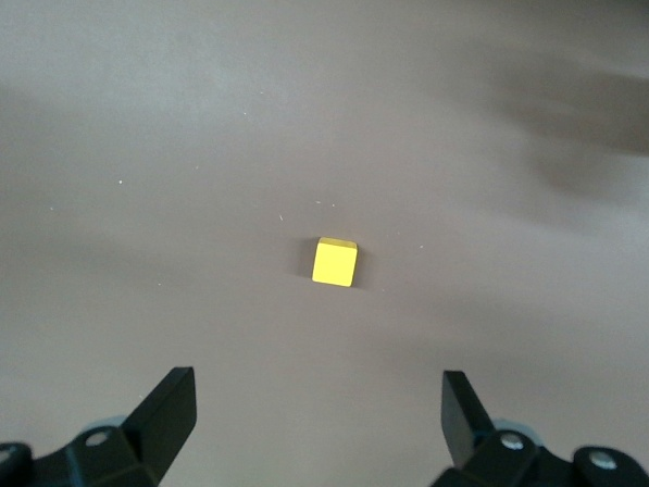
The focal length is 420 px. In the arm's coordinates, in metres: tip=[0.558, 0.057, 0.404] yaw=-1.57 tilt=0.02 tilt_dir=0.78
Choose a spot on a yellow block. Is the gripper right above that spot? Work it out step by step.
Yellow block: at (337, 256)
Going straight down, the gripper lands at: (342, 245)
Error right in the image ~ -0.006 m
Error up in the image ~ -0.013 m
Image right, in the arm's axes = (cos(yaw), sin(yaw)) = (cos(-1.57), sin(-1.57)) = (0.001, -1.000)
Image up, in the arm's axes = (-sin(yaw), cos(yaw)) = (1.000, 0.001)
Move = error right * image right + error up * image up = -0.006 * (0.001, -1.000) + (-0.013) * (1.000, 0.001) = (-0.013, 0.006) m
Goal = tip + move = (0.558, 0.057) + (-0.013, 0.006) = (0.545, 0.063) m
Distance to move = sqrt((-0.013)**2 + 0.006**2) = 0.014 m
Lined up (within 0.02 m)? 0.014 < 0.02, so yes
